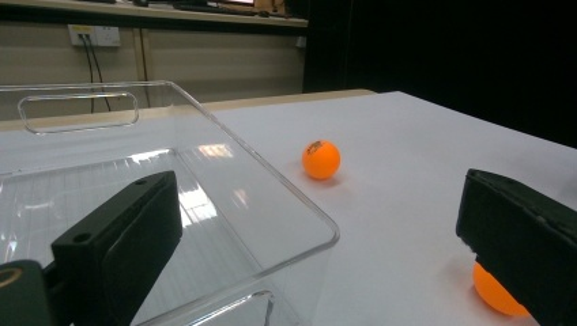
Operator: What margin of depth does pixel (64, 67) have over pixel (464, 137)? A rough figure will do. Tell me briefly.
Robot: Something like 29 in.
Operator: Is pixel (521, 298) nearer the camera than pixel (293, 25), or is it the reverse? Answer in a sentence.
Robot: It looks like pixel (521, 298) is nearer.
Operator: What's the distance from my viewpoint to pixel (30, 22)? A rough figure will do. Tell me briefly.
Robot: Roughly 43 in.
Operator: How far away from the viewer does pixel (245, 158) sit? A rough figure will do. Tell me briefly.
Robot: 7 in or so.
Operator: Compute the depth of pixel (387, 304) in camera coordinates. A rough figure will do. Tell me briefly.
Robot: Estimated at 7 in.
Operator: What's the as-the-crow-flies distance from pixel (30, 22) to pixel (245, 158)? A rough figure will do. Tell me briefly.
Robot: Looks like 55 in.
